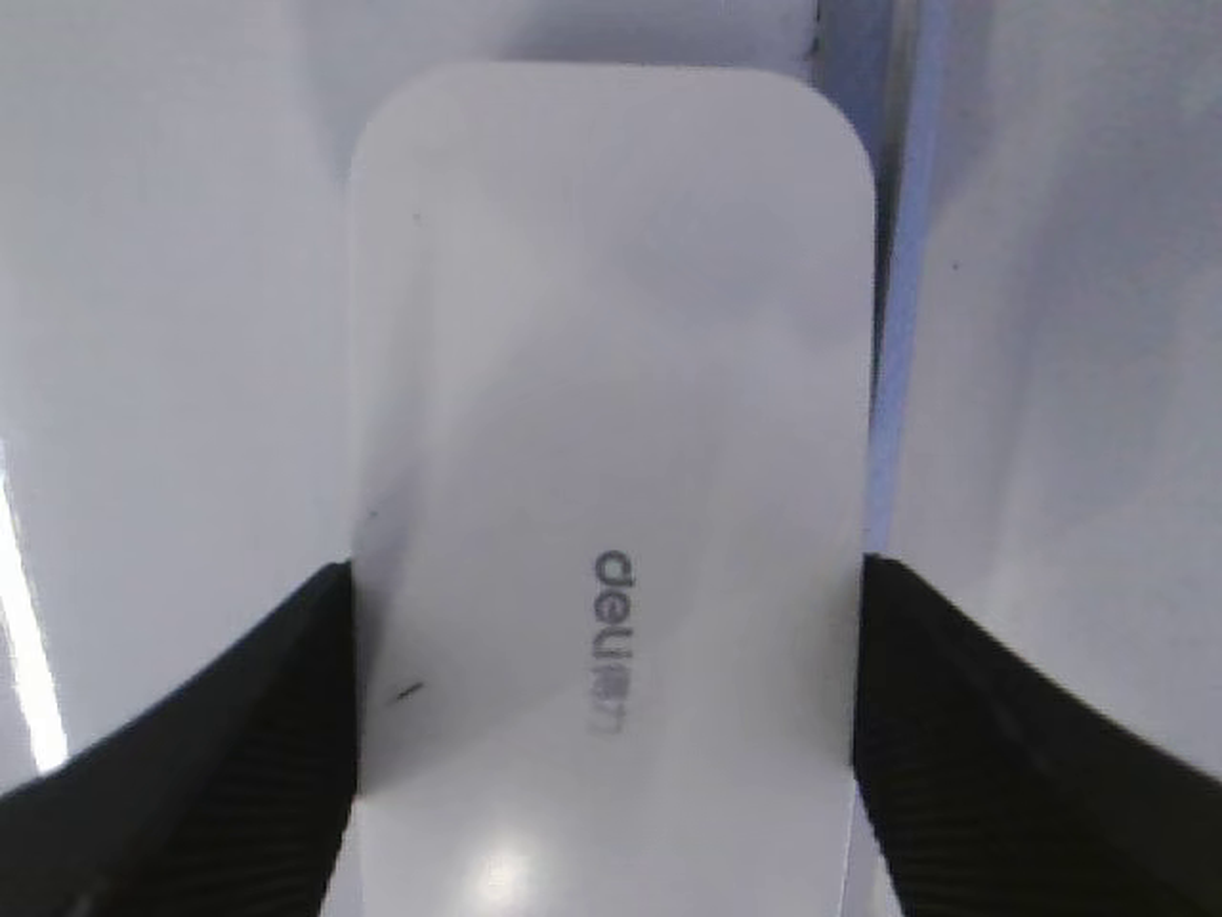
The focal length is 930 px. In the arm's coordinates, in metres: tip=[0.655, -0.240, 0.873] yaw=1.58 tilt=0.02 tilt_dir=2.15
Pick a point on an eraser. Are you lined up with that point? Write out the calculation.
Eraser: at (611, 478)
Going straight down, the gripper lands at: (606, 620)
Error right in the picture ≈ 0.000 m
Error up in the picture ≈ 0.023 m
Picture right, in the arm's axes = (cos(yaw), sin(yaw)) = (cos(1.58), sin(1.58)) = (-0.009, 1.000)
Picture up, in the arm's axes = (-sin(yaw), cos(yaw)) = (-1.000, -0.009)
Move = error right · picture right + error up · picture up = 0.000 · (-0.009, 1.000) + 0.023 · (-1.000, -0.009) = (-0.023, 0.000) m
Goal = tip + move = (0.655, -0.240) + (-0.023, 0.000) = (0.632, -0.240) m
Length of the move = √((-0.023)² + 0.000²) = 0.023 m
Lined up (within 0.02 m)? 0.023 ≥ 0.02, so no
